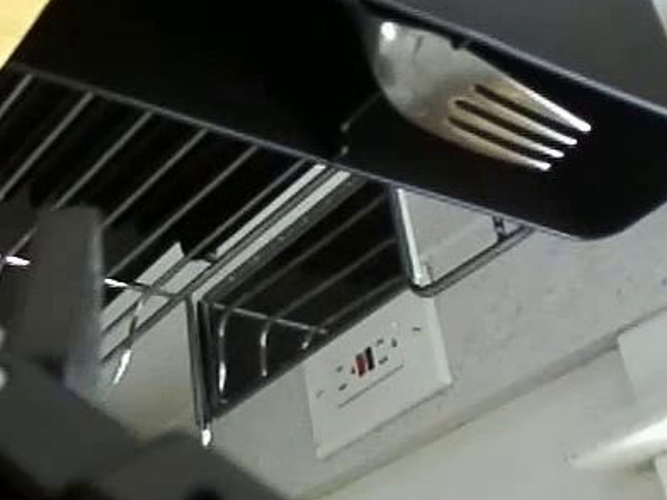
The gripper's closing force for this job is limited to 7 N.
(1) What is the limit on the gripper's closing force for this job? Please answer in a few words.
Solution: 7 N
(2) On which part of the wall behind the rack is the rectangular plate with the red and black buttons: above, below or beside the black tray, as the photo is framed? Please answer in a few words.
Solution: Below the black tray
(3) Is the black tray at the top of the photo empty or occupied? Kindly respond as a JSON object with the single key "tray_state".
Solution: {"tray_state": "occupied"}
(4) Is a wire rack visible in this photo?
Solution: Yes, a wire rack is visible.
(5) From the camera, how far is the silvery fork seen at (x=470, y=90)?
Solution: Depth: 31.4 cm.
